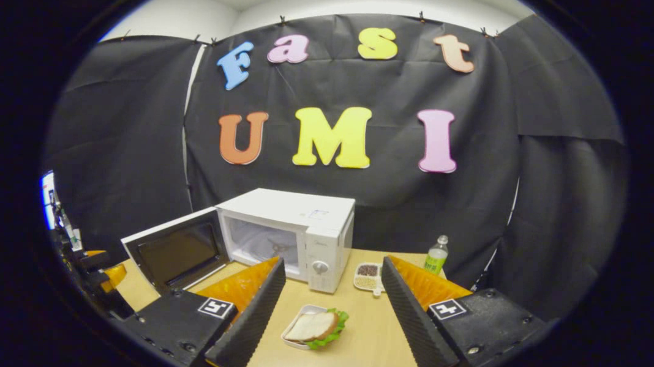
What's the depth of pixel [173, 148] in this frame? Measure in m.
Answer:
0.819
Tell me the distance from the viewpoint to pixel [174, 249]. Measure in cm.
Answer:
40.9
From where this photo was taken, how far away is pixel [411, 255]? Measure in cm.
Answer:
69.4
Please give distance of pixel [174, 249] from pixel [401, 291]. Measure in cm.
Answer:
59.8
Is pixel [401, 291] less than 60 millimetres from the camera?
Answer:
No
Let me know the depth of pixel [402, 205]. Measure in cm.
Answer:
79.3
